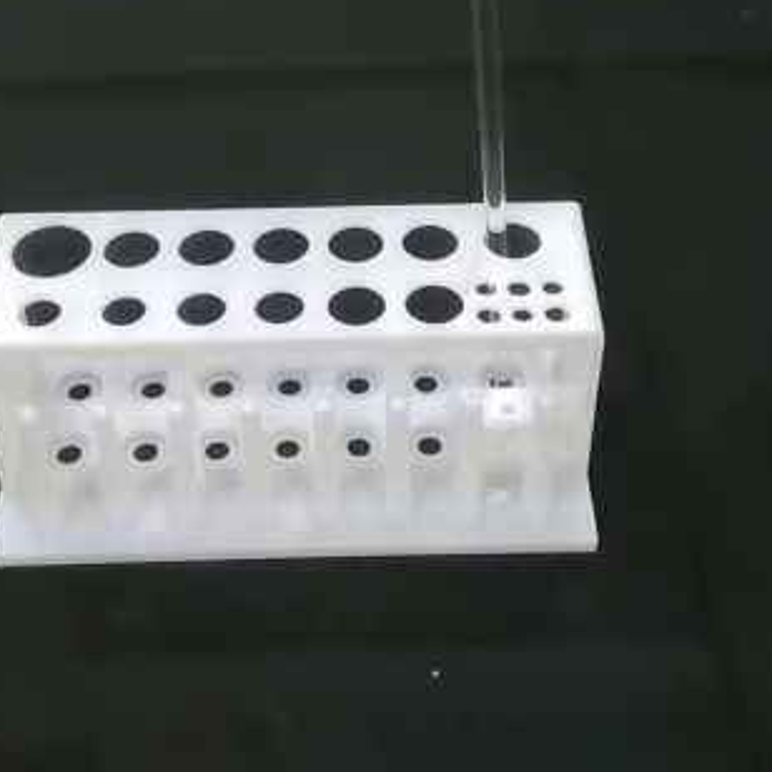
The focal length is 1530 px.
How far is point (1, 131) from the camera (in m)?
0.774
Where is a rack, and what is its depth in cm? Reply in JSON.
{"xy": [299, 409], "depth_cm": 56.8}
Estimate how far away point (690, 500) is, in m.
0.601
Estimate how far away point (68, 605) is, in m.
0.569
